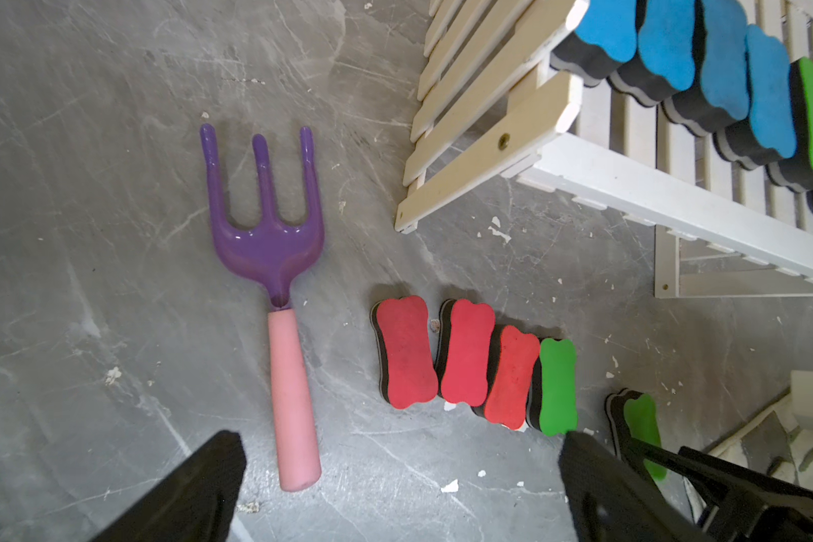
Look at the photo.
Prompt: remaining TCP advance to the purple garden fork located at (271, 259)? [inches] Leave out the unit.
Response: 5.5

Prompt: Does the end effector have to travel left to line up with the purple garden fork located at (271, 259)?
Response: Yes

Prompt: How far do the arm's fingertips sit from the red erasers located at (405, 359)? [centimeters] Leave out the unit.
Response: 14.3

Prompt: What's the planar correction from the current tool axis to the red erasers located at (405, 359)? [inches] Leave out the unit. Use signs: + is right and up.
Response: 0.3, -3.1

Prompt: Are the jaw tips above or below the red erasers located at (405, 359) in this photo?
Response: Below

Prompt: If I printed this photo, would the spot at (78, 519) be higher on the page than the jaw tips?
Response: No

